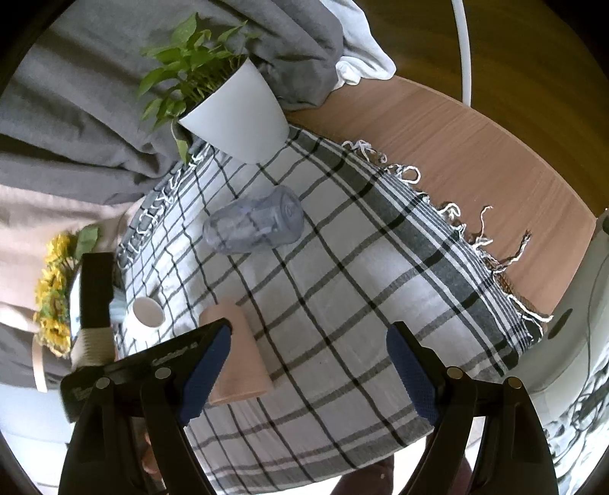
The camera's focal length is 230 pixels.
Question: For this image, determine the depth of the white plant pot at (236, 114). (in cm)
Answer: 26.3 centimetres

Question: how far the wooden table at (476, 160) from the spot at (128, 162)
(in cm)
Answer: 62.0 centimetres

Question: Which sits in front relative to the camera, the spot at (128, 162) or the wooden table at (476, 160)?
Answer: the wooden table at (476, 160)

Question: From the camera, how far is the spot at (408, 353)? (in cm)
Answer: 8.6 centimetres

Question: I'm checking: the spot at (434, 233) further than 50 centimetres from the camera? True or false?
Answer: false

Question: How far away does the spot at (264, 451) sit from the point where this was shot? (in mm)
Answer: 224 millimetres

